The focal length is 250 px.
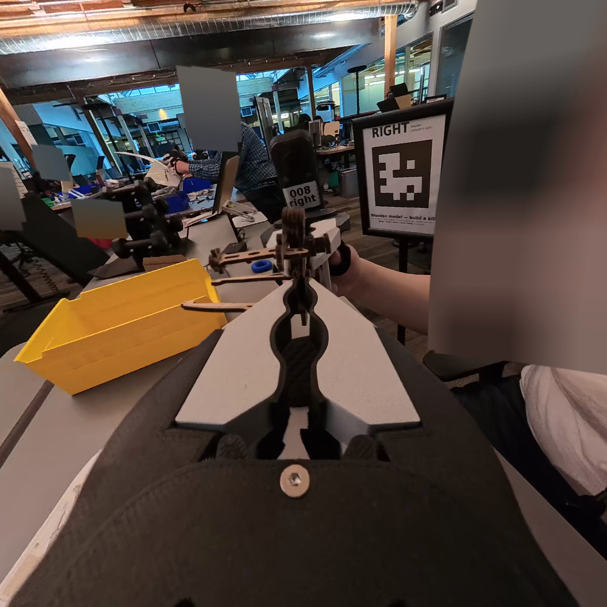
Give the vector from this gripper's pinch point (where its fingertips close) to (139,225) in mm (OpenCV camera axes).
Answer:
(-619, -282, 810)

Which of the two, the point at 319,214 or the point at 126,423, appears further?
the point at 319,214

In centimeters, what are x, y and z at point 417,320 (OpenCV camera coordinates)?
(18.5, 2.8, 41.3)

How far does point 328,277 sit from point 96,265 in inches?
51.22

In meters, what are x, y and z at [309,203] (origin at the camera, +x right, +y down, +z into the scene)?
(0.008, -0.120, 0.306)

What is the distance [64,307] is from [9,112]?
251.97 inches

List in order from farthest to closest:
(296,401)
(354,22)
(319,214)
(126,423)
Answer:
(354,22) > (296,401) > (319,214) > (126,423)

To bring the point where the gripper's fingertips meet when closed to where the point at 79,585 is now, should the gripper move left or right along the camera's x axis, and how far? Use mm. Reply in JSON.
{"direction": "left", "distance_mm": 33}

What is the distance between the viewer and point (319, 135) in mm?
3920

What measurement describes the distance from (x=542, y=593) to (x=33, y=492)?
0.49 meters

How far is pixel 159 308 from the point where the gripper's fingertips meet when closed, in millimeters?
575

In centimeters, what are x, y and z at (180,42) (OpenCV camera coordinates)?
(-216.3, -459.6, 448.5)

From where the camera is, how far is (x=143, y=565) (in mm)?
41

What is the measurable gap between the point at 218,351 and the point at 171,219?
124.2 cm

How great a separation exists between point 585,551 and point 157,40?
689.4 cm

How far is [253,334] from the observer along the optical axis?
0.09 m

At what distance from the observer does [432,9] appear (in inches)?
188.27

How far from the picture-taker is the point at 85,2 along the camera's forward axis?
3.71 meters

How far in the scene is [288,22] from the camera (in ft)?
14.62

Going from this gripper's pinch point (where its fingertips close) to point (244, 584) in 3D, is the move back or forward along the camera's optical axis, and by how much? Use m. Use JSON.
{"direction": "back", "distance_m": 0.114}

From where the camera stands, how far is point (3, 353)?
1892mm

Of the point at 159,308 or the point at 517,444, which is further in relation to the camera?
the point at 159,308

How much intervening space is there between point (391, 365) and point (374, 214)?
757 millimetres

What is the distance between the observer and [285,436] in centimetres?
31.7

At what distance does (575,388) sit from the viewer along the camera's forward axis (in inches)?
11.21

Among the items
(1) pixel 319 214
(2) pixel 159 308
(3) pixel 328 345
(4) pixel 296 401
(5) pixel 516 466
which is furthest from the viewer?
(2) pixel 159 308
